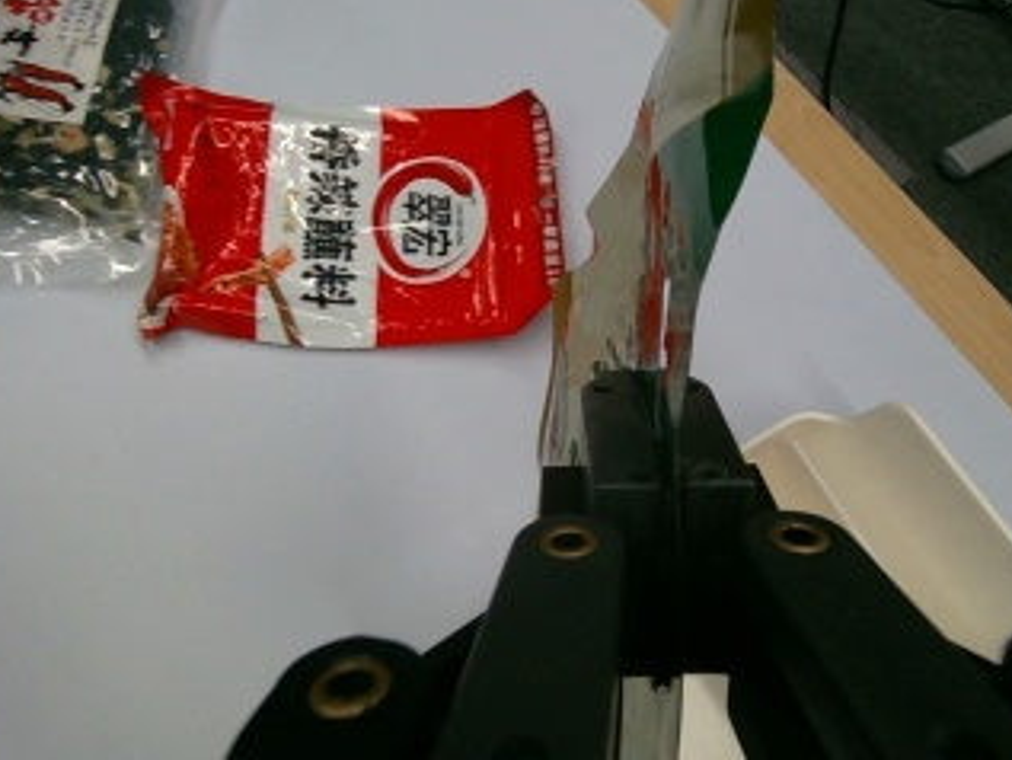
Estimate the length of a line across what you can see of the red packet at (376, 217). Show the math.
True span: about 19.7 cm
Edge pixels: (164, 207), (559, 227)
Apparent span = sqrt((559 - 164)^2 + (227 - 207)^2) = 396 px
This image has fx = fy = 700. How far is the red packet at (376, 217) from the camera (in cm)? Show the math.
Depth = focal length * true span / apparent span = 700 * 19.7 / 396 = 34.8 cm
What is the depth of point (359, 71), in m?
0.42
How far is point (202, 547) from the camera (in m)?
0.31
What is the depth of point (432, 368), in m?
0.36
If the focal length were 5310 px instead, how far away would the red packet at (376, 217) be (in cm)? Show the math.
Depth = focal length * true span / apparent span = 5310 * 19.7 / 396 = 264.2 cm
